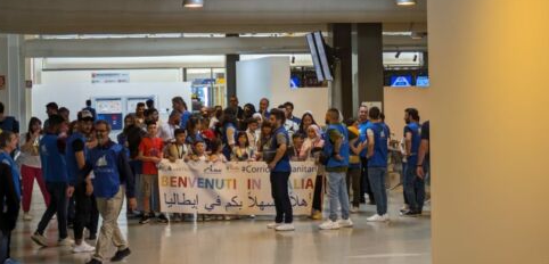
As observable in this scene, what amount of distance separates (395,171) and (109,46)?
12499 millimetres

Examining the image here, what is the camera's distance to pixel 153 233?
1341 cm

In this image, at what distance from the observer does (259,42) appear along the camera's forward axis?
96.6 ft

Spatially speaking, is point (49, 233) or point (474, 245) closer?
point (474, 245)

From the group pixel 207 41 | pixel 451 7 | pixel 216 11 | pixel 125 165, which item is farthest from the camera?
pixel 207 41

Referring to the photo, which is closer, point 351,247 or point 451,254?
point 451,254

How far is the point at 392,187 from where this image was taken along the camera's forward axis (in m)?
20.1

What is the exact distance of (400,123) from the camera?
81.6 feet

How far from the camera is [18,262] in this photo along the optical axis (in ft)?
35.7

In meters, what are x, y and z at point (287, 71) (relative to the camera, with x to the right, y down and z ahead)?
(0.35, -1.62, 26.06)

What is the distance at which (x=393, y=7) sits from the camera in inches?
753

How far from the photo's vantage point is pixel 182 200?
14702 mm

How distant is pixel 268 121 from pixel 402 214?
8.78 feet

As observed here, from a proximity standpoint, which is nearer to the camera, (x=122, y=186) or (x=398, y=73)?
(x=122, y=186)

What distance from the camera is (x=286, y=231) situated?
43.8 feet

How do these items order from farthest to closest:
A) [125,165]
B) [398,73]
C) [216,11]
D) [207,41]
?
1. [398,73]
2. [207,41]
3. [216,11]
4. [125,165]

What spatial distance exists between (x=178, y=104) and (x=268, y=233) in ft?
13.4

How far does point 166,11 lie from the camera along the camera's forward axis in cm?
1864

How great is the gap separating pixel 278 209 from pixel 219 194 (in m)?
1.66

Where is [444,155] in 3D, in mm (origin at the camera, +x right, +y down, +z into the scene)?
(1408, 193, 8106)

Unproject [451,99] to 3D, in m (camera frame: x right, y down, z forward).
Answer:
(1.43, -0.26, 7.93)

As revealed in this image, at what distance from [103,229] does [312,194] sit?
16.7 ft

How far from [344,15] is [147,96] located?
12764 mm
